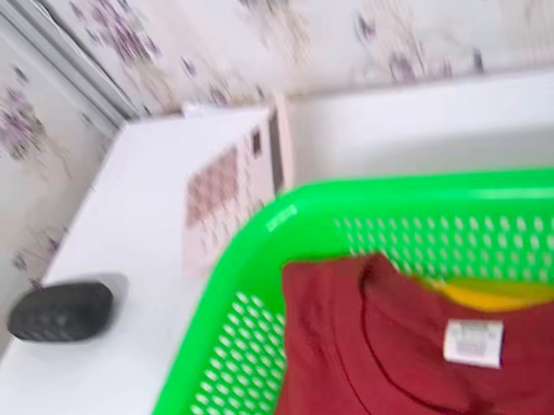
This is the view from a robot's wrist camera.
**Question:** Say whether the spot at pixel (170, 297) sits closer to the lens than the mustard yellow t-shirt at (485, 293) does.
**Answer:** no

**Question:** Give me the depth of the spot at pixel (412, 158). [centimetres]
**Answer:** 44.9 cm

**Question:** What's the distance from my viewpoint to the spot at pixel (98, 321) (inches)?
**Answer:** 20.7 in

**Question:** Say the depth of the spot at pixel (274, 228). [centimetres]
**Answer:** 36.0 cm

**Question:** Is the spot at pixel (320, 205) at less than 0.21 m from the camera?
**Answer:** no

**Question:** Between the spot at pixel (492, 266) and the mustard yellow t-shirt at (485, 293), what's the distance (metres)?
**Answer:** 0.015 m

